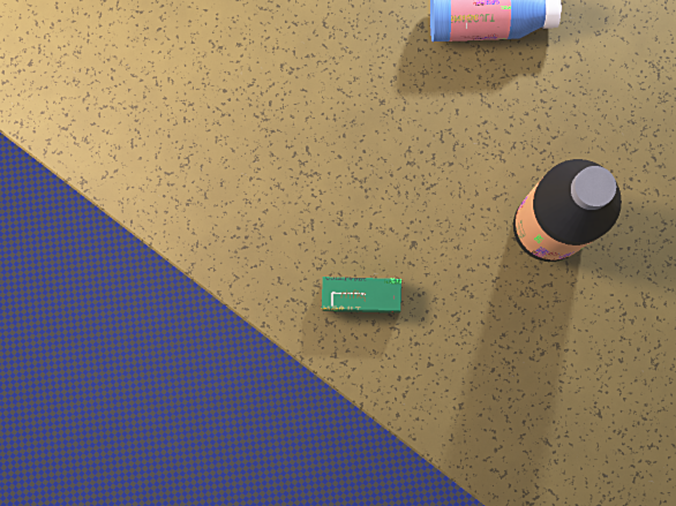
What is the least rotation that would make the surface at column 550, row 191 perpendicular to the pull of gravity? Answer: Roughly 58 degrees.
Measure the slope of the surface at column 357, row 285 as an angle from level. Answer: Roughly 0 degrees.
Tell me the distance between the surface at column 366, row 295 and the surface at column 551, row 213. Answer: Roughly 18.3 cm.
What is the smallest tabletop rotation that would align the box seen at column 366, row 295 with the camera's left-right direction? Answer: Roughly 2 degrees.
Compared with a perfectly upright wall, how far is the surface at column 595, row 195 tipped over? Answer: Roughly 90 degrees.
